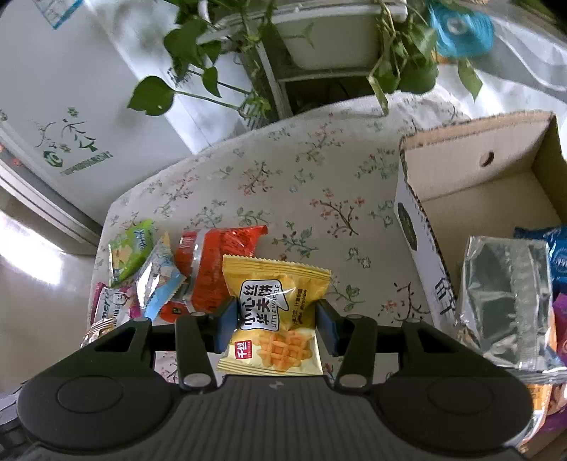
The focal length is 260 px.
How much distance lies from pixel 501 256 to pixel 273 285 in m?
0.13

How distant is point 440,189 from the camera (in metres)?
0.19

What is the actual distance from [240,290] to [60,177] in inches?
23.24

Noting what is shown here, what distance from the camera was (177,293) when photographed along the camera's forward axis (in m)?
0.22

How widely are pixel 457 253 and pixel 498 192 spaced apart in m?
0.09

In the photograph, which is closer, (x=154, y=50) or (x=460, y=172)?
(x=460, y=172)

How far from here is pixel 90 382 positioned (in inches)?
1.78

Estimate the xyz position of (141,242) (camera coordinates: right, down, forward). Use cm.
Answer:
(-15.7, 0.0, 28.2)

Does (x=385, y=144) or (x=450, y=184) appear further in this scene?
(x=385, y=144)

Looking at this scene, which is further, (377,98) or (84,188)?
(84,188)

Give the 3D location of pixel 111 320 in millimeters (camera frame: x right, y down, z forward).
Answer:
(-183, 87, 244)

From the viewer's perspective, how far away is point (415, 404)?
43 mm

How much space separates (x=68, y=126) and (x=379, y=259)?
1.536 ft

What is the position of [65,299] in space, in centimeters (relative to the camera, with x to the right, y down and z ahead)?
(-78.3, 21.3, 73.4)

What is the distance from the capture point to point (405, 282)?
0.19m

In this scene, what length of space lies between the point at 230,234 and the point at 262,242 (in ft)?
0.13

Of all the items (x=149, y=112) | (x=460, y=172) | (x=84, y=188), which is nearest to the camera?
(x=460, y=172)

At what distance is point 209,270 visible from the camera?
0.695 feet

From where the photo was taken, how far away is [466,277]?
108 mm

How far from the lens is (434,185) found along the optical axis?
0.18m

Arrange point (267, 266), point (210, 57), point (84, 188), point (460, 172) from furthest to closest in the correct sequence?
point (84, 188) > point (210, 57) > point (460, 172) > point (267, 266)

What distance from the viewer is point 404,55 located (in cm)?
21.6

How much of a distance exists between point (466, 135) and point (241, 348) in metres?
0.20
